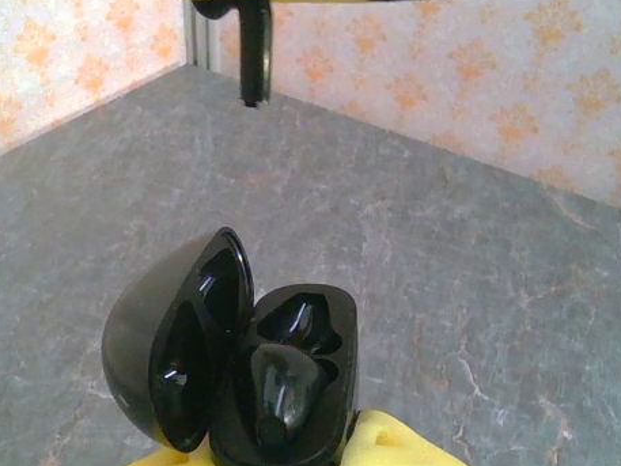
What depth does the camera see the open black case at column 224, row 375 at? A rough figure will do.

approx. 9 cm

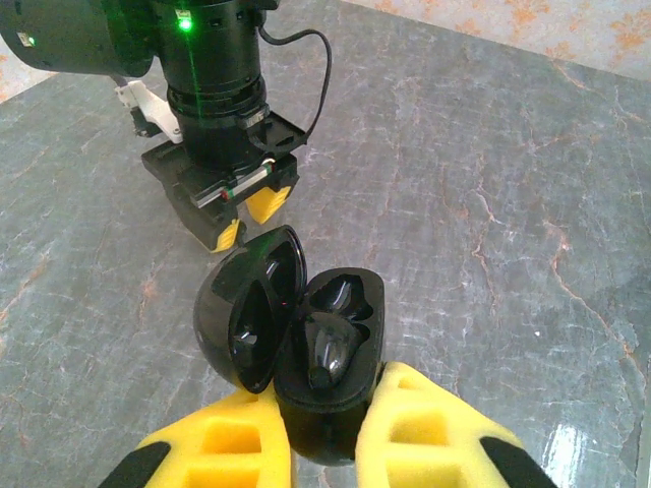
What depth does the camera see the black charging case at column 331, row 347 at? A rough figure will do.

approx. 7 cm

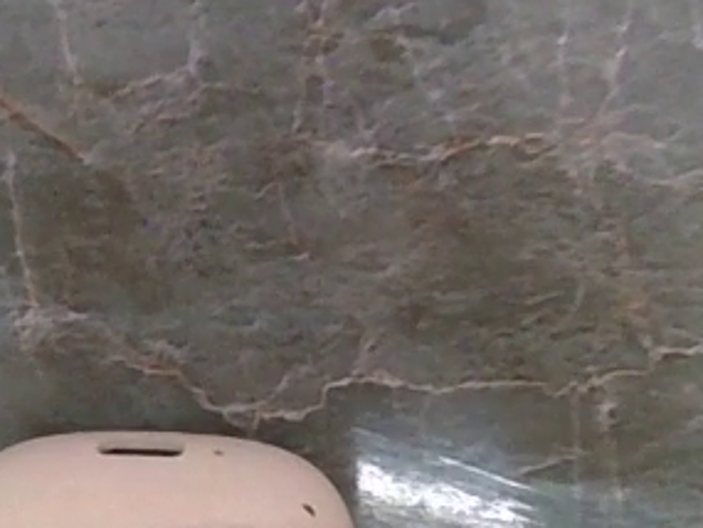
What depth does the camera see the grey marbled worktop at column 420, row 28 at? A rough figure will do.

approx. 10 cm

